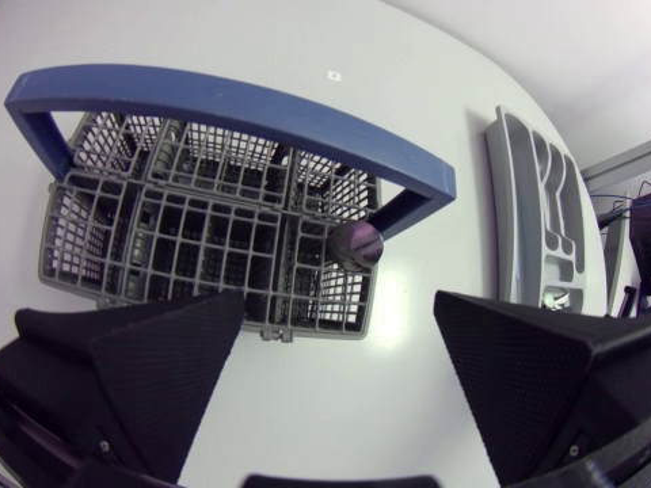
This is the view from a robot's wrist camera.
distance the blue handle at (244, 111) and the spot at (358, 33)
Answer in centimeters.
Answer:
approx 44.8 centimeters
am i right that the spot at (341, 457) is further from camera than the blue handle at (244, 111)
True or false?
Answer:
true
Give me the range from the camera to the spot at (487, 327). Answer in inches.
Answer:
The camera is 2.8 inches from the spot at (487, 327).
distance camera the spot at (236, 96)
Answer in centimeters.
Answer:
The camera is 8.6 centimeters from the spot at (236, 96).
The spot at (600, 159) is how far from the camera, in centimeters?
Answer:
It's roughly 83.5 centimeters from the lens.
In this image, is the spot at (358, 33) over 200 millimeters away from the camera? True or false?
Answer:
true
